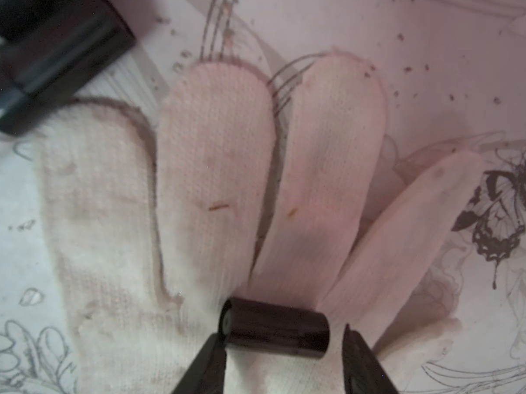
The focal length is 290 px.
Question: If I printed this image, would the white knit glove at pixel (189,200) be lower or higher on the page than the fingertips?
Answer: higher

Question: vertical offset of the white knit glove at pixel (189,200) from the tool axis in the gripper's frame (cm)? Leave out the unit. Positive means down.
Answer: -4.5

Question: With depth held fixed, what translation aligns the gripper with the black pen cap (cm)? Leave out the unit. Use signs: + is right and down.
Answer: (-0.3, -1.2)

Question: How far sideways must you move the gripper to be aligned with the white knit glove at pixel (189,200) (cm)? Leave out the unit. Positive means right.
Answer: -2.9

